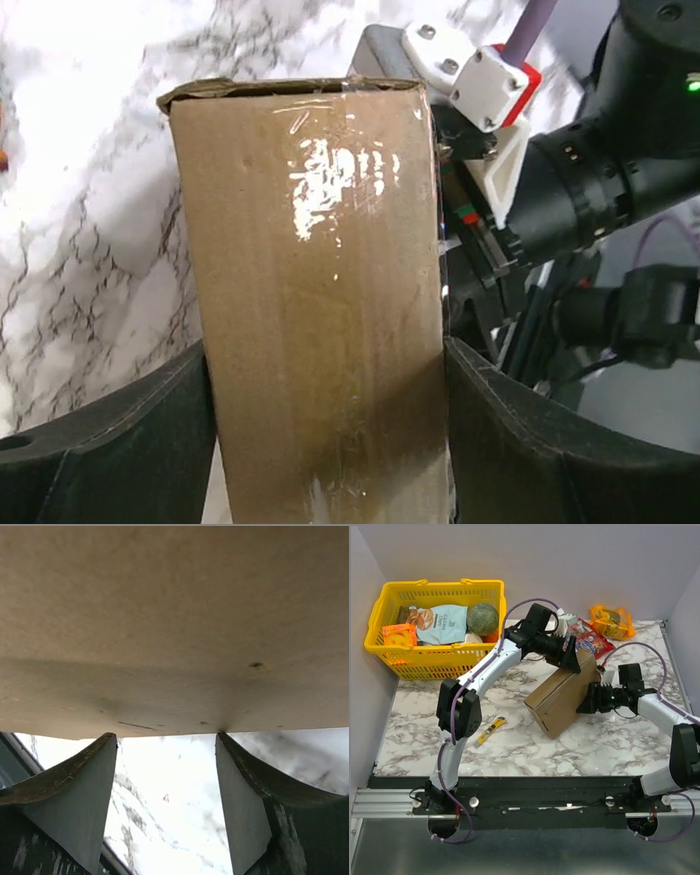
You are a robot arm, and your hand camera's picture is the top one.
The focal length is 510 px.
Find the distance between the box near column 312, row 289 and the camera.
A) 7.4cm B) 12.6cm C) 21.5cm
B
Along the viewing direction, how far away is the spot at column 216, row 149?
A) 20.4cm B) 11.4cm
B
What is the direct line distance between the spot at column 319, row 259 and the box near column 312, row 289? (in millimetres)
8mm.
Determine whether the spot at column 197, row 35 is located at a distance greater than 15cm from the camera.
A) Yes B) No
A
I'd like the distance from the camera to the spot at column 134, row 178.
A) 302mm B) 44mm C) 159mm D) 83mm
A
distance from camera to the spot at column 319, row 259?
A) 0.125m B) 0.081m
A
